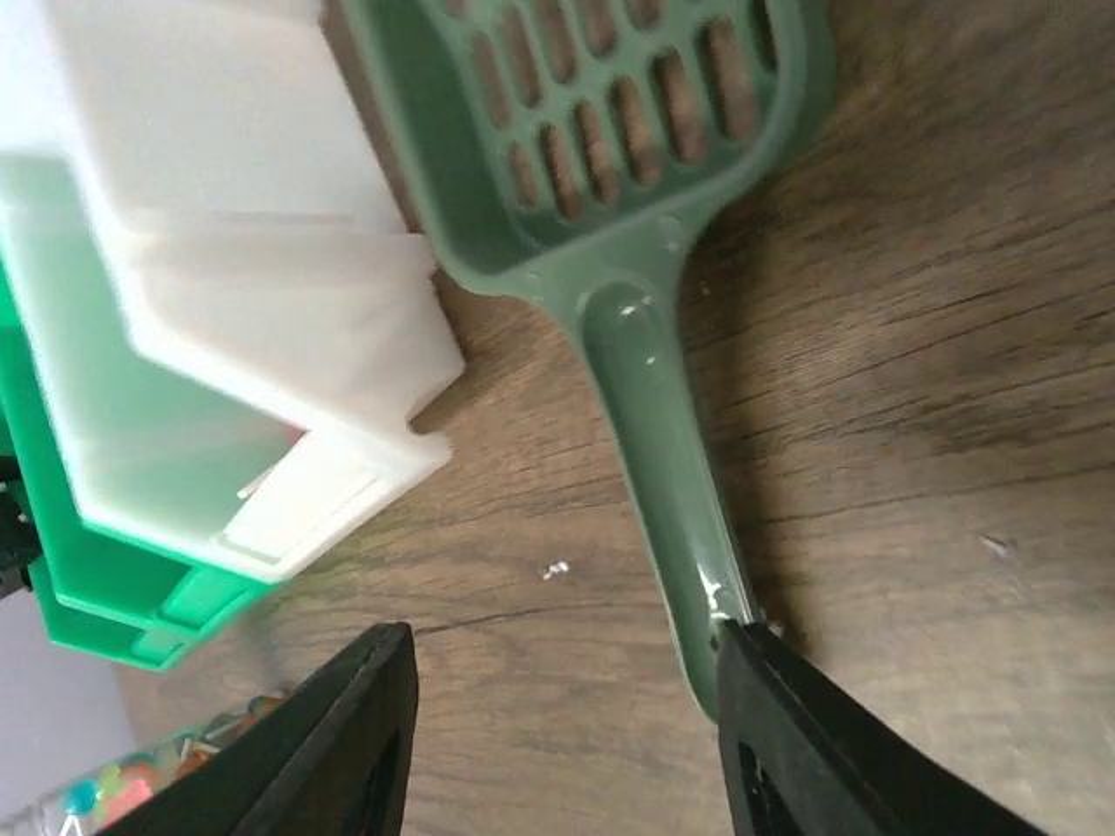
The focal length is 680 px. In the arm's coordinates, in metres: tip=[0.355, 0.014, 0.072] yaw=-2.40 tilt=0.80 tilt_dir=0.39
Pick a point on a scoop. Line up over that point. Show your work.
Scoop: at (563, 192)
Where the gripper would land: (740, 567)
Offset right in the picture ≈ -0.051 m
Offset up in the picture ≈ 0.074 m
Picture right, in the arm's axes = (cos(yaw), sin(yaw)) = (cos(-2.40), sin(-2.40)) = (-0.737, -0.675)
Picture up, in the arm's axes = (-sin(yaw), cos(yaw)) = (0.675, -0.737)
Move = offset right · picture right + offset up · picture up = -0.051 · (-0.737, -0.675) + 0.074 · (0.675, -0.737) = (0.088, -0.020) m
Goal = tip + move = (0.355, 0.014) + (0.088, -0.020) = (0.443, -0.006) m
Length of the move = √(0.088² + (-0.020)²) = 0.090 m
Lined up before moving (within 0.02 m)? 0.090 ≥ 0.02, so no
